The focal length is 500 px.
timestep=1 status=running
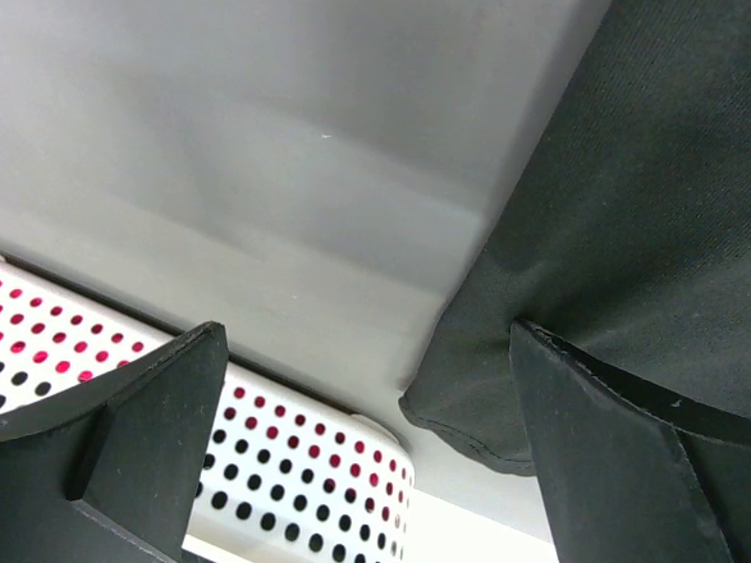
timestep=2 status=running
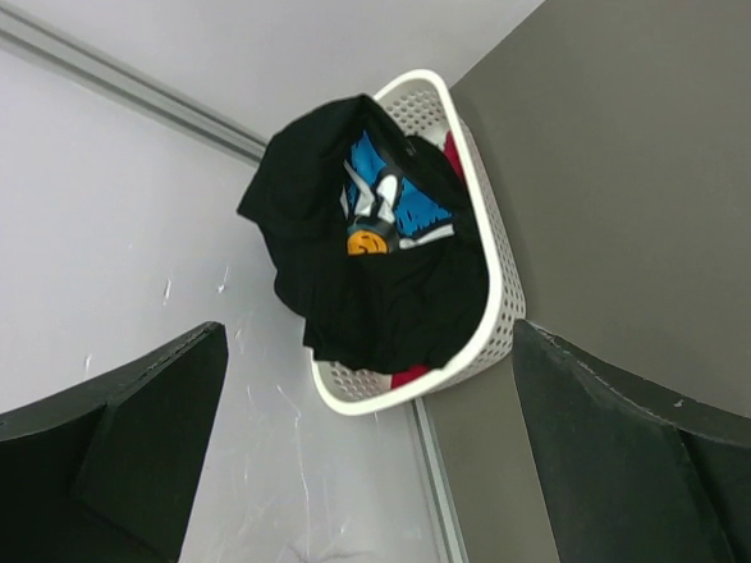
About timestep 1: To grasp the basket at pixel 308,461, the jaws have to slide left.
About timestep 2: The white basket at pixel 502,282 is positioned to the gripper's right.
